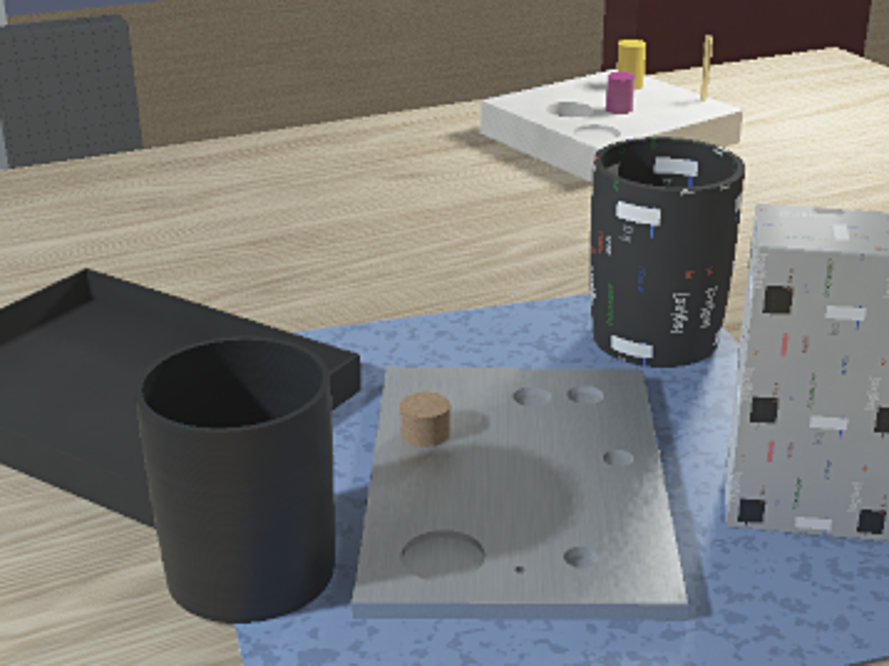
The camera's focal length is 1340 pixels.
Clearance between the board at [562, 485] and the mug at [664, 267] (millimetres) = 18
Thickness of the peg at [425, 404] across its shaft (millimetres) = 24
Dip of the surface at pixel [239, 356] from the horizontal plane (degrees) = 90
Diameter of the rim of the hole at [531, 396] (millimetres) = 20
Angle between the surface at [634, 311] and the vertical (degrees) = 4
